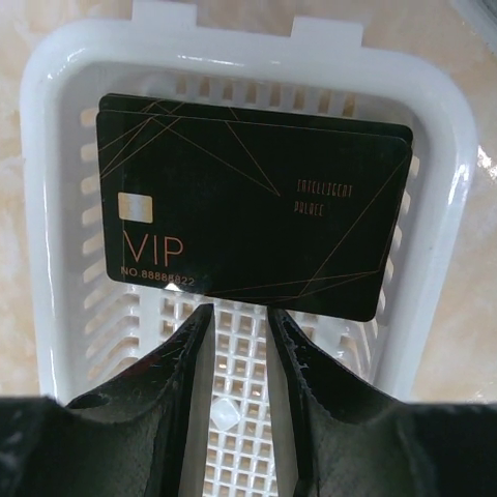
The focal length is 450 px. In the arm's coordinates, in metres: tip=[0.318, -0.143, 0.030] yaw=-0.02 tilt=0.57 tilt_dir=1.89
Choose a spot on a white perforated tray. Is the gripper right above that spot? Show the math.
White perforated tray: pixel (308, 72)
Spot straight below the gripper: (246, 299)
Error right in the image ~ 0.021 m
Error up in the image ~ 0.072 m
Image right, in the arm's axes = (cos(yaw), sin(yaw)) = (cos(-0.02), sin(-0.02)) = (1.000, -0.020)
Image up, in the arm's axes = (-sin(yaw), cos(yaw)) = (0.020, 1.000)
Move = error right * image right + error up * image up = 0.021 * (1.000, -0.020) + 0.072 * (0.020, 1.000) = (0.022, 0.072) m
New position = tip + move = (0.318, -0.143) + (0.022, 0.072) = (0.340, -0.071) m
Distance to move = sqrt(0.022**2 + 0.072**2) = 0.075 m
Lined up (within 0.02 m)? 0.075 >= 0.02, so no
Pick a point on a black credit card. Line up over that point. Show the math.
Black credit card: pixel (253, 194)
Spot straight below the gripper: (246, 299)
Error right in the image ~ 0.005 m
Error up in the image ~ 0.042 m
Image right, in the arm's axes = (cos(yaw), sin(yaw)) = (cos(-0.02), sin(-0.02)) = (1.000, -0.020)
Image up, in the arm's axes = (-sin(yaw), cos(yaw)) = (0.020, 1.000)
Move = error right * image right + error up * image up = 0.005 * (1.000, -0.020) + 0.042 * (0.020, 1.000) = (0.006, 0.042) m
New position = tip + move = (0.318, -0.143) + (0.006, 0.042) = (0.324, -0.101) m
Distance to move = sqrt(0.006**2 + 0.042**2) = 0.042 m
Lined up already (within 0.02 m)? 0.042 >= 0.02, so no
